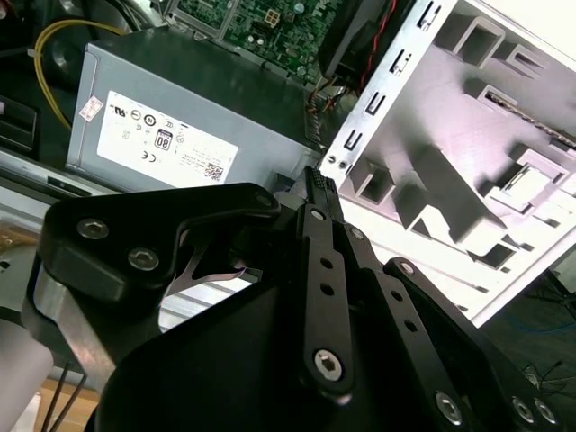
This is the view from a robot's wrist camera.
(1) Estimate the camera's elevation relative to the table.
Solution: 34.8 centimetres
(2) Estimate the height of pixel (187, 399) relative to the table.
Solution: 31.9 centimetres
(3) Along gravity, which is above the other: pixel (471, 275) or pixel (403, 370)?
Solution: Pixel (403, 370)
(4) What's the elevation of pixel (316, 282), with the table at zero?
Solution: 28.7 centimetres
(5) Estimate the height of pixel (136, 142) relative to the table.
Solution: 15.2 centimetres
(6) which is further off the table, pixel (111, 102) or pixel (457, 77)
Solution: Pixel (111, 102)
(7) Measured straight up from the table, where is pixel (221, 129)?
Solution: 15.1 centimetres
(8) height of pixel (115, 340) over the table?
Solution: 30.7 centimetres
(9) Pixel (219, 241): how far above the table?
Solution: 26.1 centimetres
